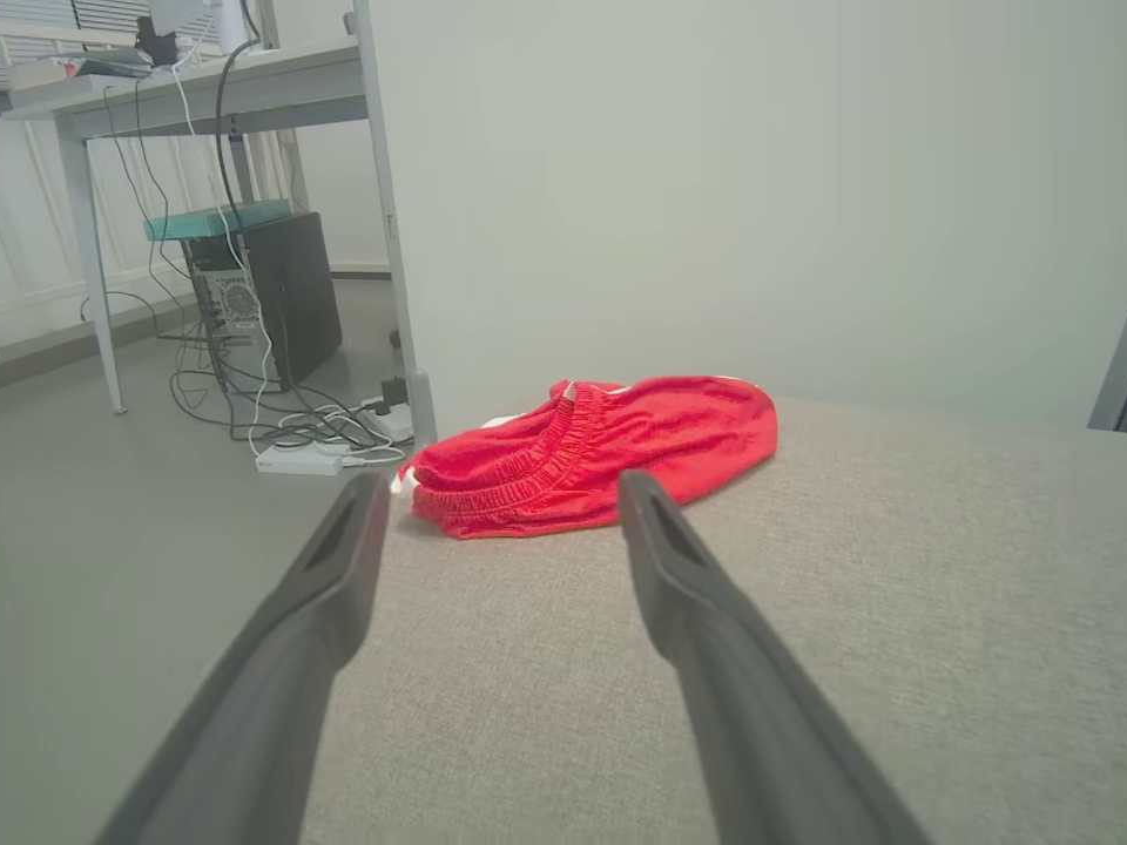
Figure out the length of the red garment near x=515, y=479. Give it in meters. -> 0.267
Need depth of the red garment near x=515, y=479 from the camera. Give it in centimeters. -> 36.9
